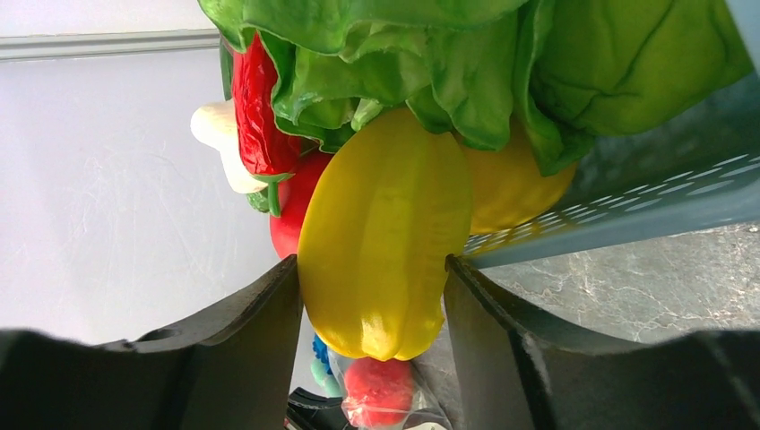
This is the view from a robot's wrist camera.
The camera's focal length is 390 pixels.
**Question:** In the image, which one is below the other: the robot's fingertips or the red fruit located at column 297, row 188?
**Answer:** the robot's fingertips

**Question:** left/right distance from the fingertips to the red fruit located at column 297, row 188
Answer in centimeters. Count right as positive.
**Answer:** -3.6

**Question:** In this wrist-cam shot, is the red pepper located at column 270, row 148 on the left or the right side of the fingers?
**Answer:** left

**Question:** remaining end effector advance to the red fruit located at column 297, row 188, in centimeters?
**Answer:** 4.3

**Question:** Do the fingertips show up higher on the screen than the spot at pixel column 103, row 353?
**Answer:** yes

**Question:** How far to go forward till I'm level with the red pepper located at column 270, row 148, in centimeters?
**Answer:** 4.3

